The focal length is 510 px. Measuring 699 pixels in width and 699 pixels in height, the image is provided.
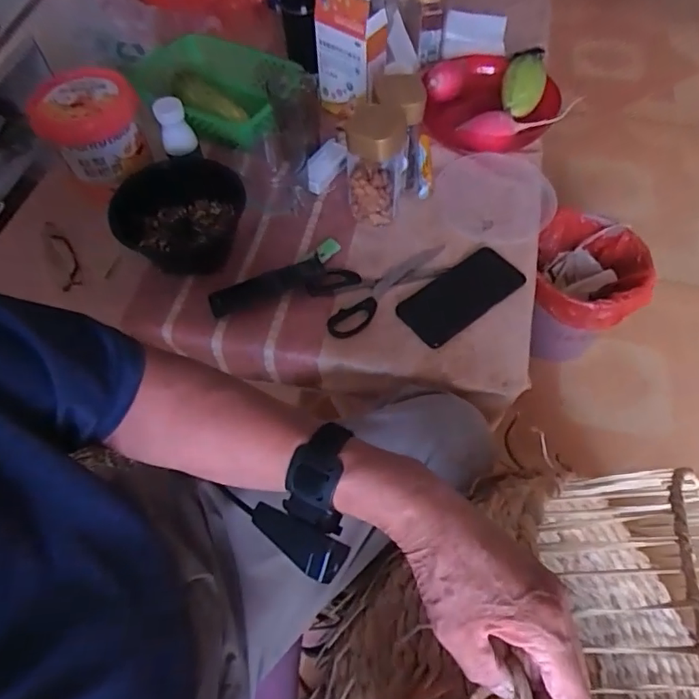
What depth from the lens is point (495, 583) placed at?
1.000ft

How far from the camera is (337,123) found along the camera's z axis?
856 millimetres

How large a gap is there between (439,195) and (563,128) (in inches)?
32.05

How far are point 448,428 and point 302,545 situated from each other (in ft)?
0.709

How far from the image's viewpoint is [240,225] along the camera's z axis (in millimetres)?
685

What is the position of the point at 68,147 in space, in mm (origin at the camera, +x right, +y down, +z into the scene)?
(-367, -264, 673)

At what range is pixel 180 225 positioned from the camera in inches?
26.52

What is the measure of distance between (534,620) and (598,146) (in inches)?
53.40

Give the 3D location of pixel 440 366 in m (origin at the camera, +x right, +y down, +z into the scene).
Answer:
(0.105, 0.019, 0.593)

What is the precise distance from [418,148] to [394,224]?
14.2 centimetres

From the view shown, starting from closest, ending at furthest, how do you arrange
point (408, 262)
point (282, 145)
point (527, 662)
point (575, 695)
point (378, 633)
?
point (575, 695) < point (527, 662) < point (378, 633) < point (408, 262) < point (282, 145)

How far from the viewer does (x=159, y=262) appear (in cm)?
67.4

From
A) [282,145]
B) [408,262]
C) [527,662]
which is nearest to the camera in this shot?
[527,662]

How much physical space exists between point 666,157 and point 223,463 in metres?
1.389

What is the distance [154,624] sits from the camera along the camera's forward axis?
1.219 ft

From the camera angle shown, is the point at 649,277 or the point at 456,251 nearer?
the point at 456,251

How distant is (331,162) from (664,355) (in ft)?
2.584

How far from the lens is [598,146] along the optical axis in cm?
133.5

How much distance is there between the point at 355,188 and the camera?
26.62 inches

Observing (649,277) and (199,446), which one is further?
(649,277)

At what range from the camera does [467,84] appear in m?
0.834

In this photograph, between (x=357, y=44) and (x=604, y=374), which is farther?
(x=604, y=374)

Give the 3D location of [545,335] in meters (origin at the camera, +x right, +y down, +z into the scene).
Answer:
(0.389, -0.028, 1.021)
